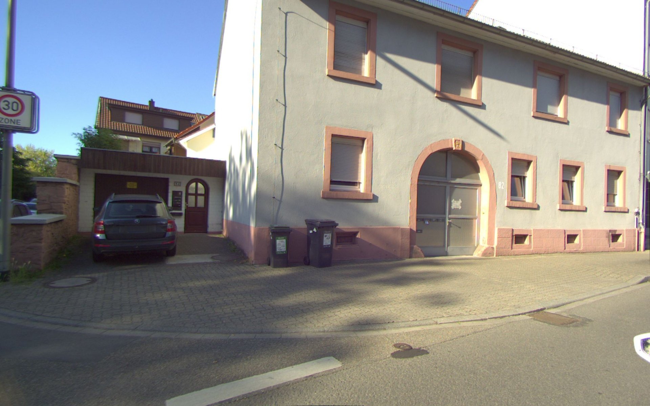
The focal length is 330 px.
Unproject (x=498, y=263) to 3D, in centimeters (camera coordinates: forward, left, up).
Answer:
(858, -441, -144)

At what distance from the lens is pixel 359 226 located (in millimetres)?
8820

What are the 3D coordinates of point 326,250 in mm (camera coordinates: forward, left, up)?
(7854, 26, -1021)

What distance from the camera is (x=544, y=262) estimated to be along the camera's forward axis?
8.89 metres

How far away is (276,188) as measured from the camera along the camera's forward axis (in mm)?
7960

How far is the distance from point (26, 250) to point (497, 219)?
12.1 metres

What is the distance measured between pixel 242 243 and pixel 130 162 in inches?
206

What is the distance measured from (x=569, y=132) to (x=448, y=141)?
568 centimetres

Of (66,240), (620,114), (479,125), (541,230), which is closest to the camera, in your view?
(66,240)

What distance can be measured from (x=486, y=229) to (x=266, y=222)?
7.20 m

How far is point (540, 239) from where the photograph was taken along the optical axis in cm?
1157

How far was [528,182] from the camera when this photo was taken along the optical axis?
1143 cm

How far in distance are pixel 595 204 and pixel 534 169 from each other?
3627 millimetres

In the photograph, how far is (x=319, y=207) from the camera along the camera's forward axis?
842 cm

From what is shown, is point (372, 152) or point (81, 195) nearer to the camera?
point (372, 152)

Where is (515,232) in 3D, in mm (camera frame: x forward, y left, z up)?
(11335, -6390, -882)

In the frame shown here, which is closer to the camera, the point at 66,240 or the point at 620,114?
the point at 66,240

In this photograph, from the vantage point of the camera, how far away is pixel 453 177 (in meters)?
10.5

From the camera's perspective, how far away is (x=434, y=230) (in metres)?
10.3

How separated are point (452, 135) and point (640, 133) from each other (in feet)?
32.9

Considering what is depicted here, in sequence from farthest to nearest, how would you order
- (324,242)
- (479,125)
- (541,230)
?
(541,230)
(479,125)
(324,242)

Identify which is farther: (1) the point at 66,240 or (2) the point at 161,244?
(1) the point at 66,240

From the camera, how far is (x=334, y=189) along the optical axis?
856cm
